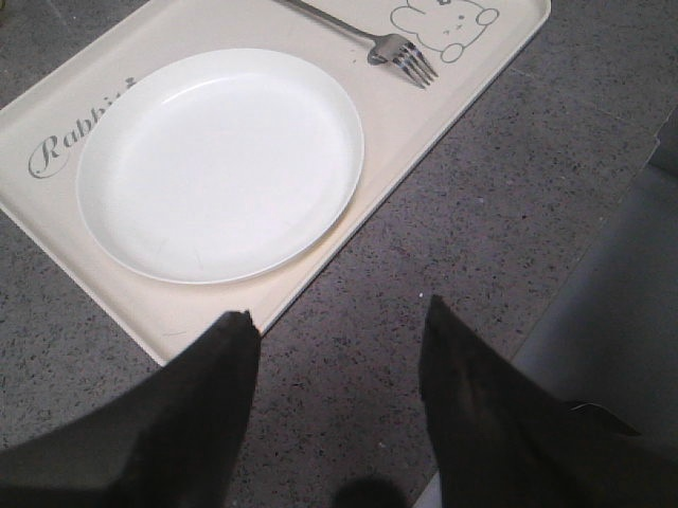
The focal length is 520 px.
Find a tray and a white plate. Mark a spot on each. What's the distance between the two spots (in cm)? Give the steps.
Tray: pixel (469, 41), depth ~ 38.9 cm
White plate: pixel (215, 171), depth ~ 34.7 cm
Offset in the image plane ~ 20.6 cm
Depth offset = 38.9 - 34.7 = 4.2 cm
Straight-line distance = sqrt(offset in the image plane**2 + depth offset**2) = sqrt(20.6**2 + 4.2**2) = 21.0 cm
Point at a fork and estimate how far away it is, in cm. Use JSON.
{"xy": [394, 48], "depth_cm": 38.2}
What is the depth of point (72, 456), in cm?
6.5
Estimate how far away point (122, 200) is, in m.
0.340
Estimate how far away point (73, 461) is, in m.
0.063
